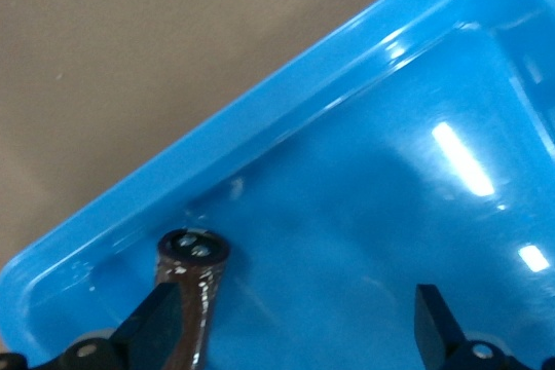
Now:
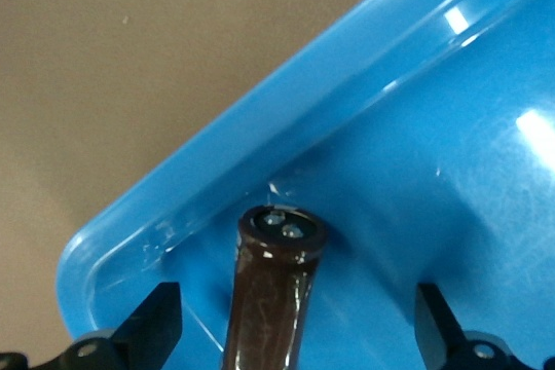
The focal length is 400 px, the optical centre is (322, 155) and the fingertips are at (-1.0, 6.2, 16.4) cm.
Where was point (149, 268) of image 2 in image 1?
[79, 282]
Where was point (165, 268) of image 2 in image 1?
[93, 282]
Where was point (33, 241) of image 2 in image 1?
out of view
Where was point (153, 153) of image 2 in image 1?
[86, 191]
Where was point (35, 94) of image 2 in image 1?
out of view
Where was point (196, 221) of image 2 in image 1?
[121, 242]
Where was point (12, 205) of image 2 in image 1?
out of view
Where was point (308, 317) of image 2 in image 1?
[217, 317]
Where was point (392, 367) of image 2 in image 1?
[292, 353]
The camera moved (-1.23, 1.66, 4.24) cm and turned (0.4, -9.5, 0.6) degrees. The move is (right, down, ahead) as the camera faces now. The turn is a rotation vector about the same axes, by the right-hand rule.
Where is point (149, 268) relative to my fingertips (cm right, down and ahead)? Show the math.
Same point in image 1: (79, 282)
Lens distortion: small, but the point shifts too little to triangulate reliably
Depth by eye ≈ 15.2 cm
Right of the camera = (x − centre x) × depth / focal length = (149 − 322) × 15.2 / 400 = -6.6 cm
Down from the camera = (y − centre y) × depth / focal length = (268 − 155) × 15.2 / 400 = 4.3 cm
Offset = (right, down, depth) − fingertips = (-6.6, 4.3, 15.2) − (-1.0, 6.2, 16.4) = (-5.6, -1.9, -1.2) cm
Between the fingers? no
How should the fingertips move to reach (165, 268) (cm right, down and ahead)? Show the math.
Same point in image 1: (93, 282)
Lens distortion: small, but the point shifts too little to triangulate reliably
Depth by eye ≈ 15.7 cm
Right of the camera = (x − centre x) × depth / focal length = (165 − 322) × 15.7 / 400 = -6.2 cm
Down from the camera = (y − centre y) × depth / focal length = (268 − 155) × 15.7 / 400 = 4.4 cm
Offset = (right, down, depth) − fingertips = (-6.2, 4.4, 15.7) − (-1.0, 6.2, 16.4) = (-5.2, -1.8, -0.7) cm
Between the fingers? no
